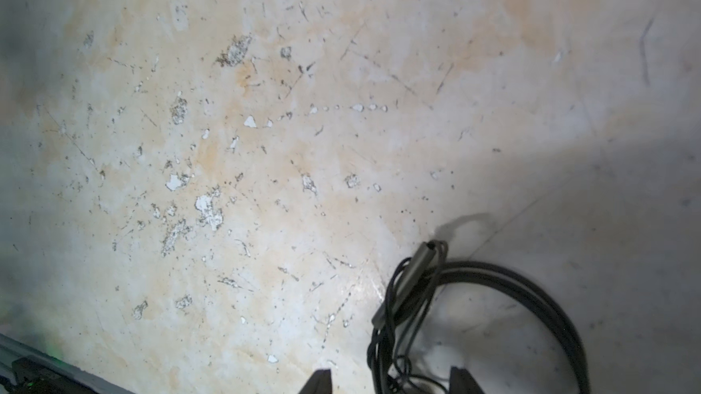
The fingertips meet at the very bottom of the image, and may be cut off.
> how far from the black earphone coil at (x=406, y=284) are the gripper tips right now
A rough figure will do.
3 centimeters
